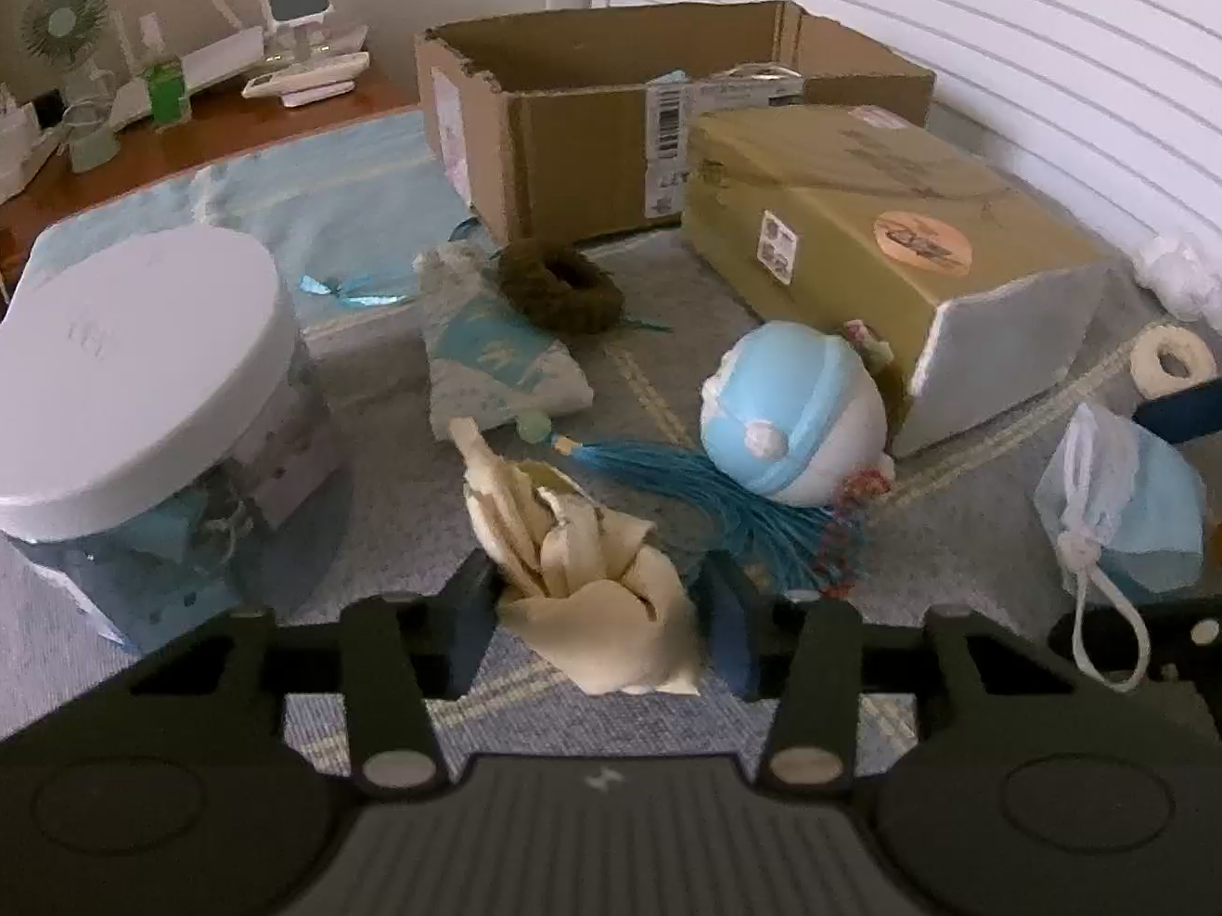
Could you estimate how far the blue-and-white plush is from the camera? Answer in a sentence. Seen from the camera, the blue-and-white plush lies at a depth of 15.7 cm.
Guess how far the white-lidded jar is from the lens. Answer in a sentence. The camera sees the white-lidded jar at a depth of 11.1 cm.
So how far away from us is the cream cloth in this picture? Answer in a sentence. From the viewpoint of this photo, the cream cloth is 13.0 cm away.
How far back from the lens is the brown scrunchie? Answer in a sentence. The picture puts the brown scrunchie at a depth of 21.3 cm.
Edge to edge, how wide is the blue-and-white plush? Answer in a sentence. The blue-and-white plush has a width of 4.5 cm.
